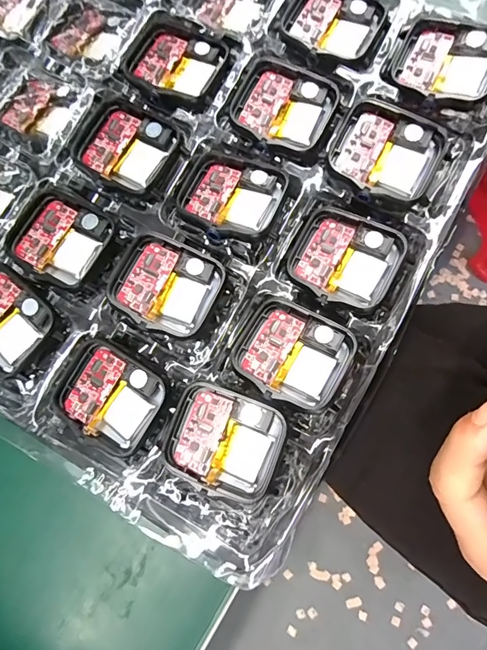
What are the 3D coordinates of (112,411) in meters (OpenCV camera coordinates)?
(-0.054, 0.036, 0.168)

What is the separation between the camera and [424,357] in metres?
0.297

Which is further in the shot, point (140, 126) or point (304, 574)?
point (304, 574)

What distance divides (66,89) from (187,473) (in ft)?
0.623

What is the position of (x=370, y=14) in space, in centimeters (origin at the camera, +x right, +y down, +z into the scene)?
(5.8, -14.3, 19.3)

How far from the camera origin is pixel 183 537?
0.155 meters

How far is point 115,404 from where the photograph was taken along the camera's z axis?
16.9cm

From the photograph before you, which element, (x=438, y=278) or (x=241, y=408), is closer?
(x=241, y=408)

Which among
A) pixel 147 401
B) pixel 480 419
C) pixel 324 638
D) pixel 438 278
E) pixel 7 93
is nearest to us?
pixel 480 419

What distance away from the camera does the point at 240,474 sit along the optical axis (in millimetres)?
154

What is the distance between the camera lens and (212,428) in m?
0.157

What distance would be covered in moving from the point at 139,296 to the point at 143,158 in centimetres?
6.3

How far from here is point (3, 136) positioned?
8.04 inches

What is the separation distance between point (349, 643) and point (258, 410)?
849 millimetres

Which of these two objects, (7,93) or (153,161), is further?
(7,93)

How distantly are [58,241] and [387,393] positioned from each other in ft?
0.702

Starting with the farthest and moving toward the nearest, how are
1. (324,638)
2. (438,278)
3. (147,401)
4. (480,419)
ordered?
1. (438,278)
2. (324,638)
3. (147,401)
4. (480,419)

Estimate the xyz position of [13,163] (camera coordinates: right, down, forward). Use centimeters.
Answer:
(-11.0, -7.7, 20.1)

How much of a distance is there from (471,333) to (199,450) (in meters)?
0.289

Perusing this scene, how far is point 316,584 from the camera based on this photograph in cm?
78.7

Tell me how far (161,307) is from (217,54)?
125 mm

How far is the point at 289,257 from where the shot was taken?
17.7cm

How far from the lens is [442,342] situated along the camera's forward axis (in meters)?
0.326
